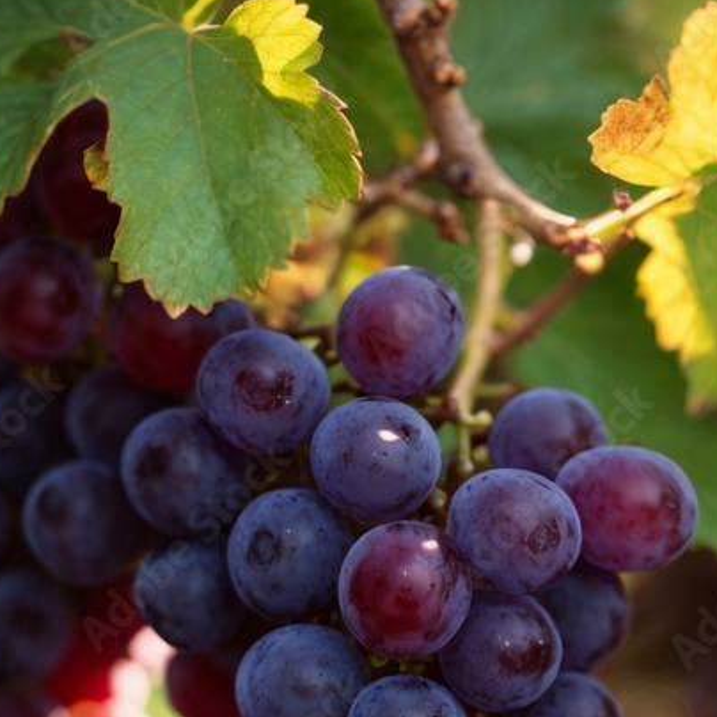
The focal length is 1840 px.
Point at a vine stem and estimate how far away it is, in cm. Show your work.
Location: (481, 309)
Endpoints: (464, 416), (496, 199)
Apparent span = √((496 - 464)² + (416 - 199)²) = 219 px
Physical span ≈ 3.0 cm
Depth = focal length · physical span / apparent span = 1840 · 3.0 / 219 = 25.2 cm
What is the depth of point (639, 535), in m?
0.229
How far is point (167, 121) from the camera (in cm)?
22.9
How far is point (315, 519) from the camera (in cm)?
22.7
